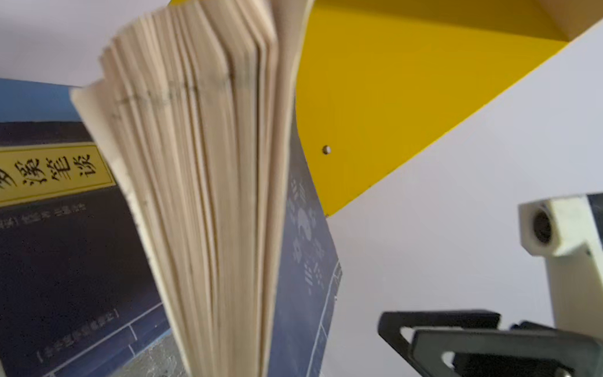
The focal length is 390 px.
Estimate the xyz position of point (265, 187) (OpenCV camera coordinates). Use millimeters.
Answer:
(-7, 0, 68)

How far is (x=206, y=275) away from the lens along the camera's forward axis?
67 millimetres

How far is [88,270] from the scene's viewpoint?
0.19 meters

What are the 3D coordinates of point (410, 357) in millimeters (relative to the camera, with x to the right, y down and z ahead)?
(49, 75, 194)

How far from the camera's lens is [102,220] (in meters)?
0.21

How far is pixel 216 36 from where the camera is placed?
0.07m

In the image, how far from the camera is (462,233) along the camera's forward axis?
1.910 feet

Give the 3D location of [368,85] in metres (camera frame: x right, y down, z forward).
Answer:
(0.039, -0.059, 0.262)

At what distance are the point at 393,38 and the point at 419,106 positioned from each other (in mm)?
42

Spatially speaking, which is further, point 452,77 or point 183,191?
point 452,77

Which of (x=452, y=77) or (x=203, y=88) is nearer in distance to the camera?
(x=203, y=88)

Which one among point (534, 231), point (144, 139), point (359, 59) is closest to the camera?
point (144, 139)

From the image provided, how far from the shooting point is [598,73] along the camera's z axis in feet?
1.75

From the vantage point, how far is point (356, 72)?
264 millimetres

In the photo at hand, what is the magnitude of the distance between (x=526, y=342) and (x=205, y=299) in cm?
16.3

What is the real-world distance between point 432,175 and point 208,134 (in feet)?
1.80

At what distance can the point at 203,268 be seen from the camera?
6.7 centimetres

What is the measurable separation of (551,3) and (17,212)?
0.912 ft

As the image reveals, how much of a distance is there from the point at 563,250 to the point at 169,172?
214mm

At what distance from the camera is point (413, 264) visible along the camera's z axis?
0.60 meters

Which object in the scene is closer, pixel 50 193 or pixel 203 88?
pixel 203 88

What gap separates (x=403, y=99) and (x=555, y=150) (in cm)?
37.9

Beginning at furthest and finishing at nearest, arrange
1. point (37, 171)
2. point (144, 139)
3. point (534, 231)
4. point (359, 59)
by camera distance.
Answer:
point (359, 59) → point (534, 231) → point (37, 171) → point (144, 139)
